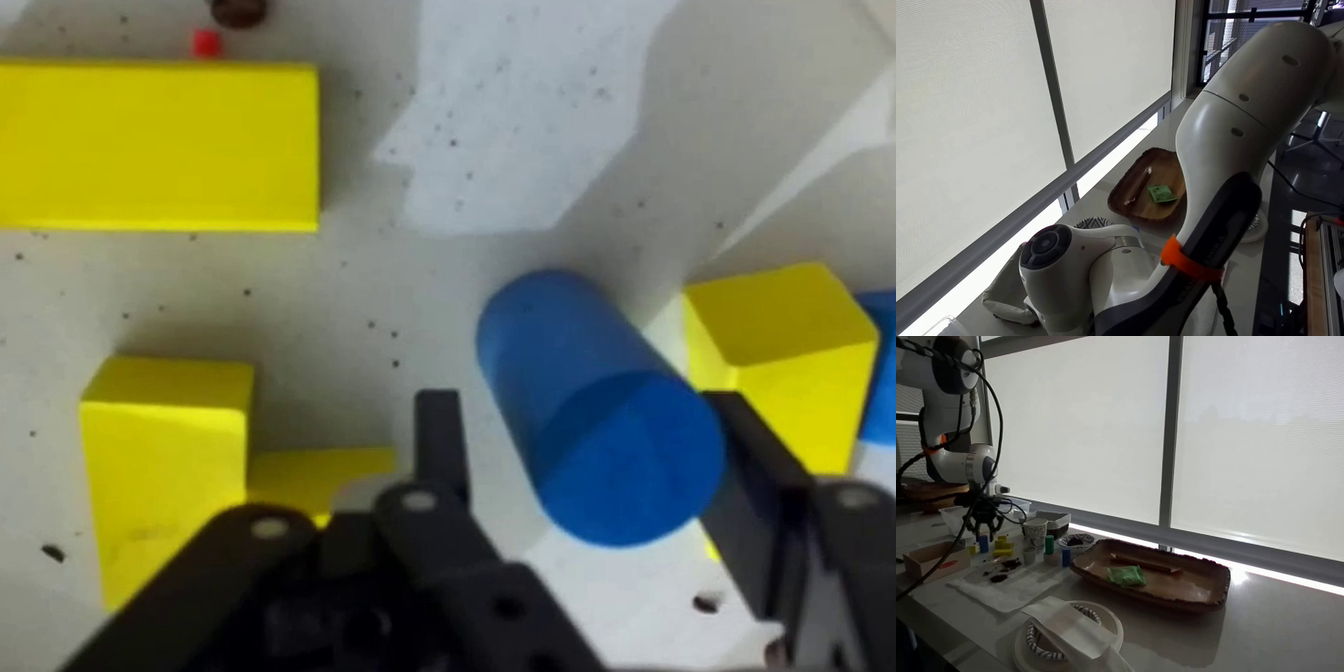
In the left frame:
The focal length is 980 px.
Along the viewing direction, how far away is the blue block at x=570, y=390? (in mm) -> Around 150 mm
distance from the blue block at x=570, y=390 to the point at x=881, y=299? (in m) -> Around 0.088 m
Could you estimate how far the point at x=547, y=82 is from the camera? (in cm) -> Around 18.7 cm
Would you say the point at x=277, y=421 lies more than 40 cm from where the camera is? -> No
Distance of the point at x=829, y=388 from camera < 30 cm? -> Yes
